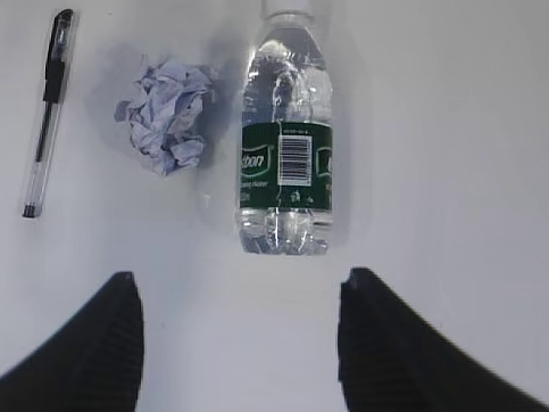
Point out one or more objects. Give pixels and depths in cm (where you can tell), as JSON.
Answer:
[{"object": "waste paper", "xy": [167, 116], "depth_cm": 33.6}, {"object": "water bottle", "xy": [287, 133]}]

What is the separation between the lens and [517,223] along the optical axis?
16.24 inches

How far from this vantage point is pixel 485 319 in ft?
1.339

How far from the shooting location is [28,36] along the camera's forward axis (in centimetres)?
39.2

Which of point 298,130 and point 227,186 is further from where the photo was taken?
point 227,186

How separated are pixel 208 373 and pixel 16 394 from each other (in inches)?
13.07

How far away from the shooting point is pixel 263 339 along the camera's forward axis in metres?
0.396

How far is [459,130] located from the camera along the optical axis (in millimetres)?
413

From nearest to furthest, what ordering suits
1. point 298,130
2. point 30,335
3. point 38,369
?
point 38,369 → point 298,130 → point 30,335

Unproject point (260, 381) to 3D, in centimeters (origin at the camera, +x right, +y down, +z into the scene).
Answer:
(-1.0, 12.1, 39.5)

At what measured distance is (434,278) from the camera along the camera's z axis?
40.7cm

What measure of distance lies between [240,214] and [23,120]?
0.174m

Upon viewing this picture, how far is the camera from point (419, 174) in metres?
0.409

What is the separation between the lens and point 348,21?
41.0 centimetres

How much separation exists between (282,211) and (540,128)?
21.1 cm

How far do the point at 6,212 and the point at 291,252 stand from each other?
20.5 cm

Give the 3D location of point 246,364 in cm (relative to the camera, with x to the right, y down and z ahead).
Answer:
(-2.0, 10.9, 39.5)
